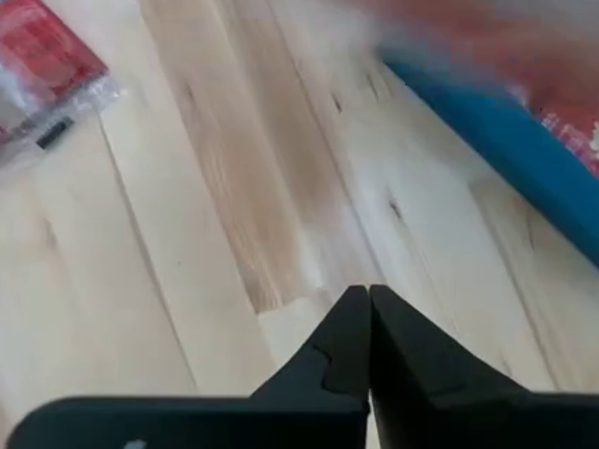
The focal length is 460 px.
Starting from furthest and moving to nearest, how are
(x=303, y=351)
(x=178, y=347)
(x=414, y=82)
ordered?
(x=414, y=82)
(x=178, y=347)
(x=303, y=351)

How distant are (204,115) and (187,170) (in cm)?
3.6

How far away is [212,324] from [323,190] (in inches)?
4.07

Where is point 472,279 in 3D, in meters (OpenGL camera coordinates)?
(0.109, -0.035, -0.280)

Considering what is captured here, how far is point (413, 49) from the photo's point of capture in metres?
0.285

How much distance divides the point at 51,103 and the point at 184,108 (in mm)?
76

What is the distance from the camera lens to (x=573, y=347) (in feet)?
0.914

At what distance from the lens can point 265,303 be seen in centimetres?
26.3

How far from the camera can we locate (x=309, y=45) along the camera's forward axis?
0.296m

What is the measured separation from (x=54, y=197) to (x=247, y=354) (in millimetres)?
141

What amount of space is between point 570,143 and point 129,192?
0.864ft

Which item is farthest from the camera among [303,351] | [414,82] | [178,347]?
[414,82]

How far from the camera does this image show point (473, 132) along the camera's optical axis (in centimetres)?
28.2

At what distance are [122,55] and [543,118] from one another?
0.259m

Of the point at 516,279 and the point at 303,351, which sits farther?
the point at 516,279

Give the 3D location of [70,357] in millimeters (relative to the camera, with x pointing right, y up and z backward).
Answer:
(-123, -71, -246)

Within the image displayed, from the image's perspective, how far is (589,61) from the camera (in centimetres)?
27.0

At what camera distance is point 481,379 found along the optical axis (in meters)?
0.061

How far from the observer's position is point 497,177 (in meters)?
0.294

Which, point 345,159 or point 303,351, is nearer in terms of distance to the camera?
point 303,351

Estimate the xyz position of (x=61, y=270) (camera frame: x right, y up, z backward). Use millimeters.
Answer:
(-132, -25, -254)

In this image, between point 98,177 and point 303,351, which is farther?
point 98,177

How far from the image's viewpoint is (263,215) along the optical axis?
272 millimetres
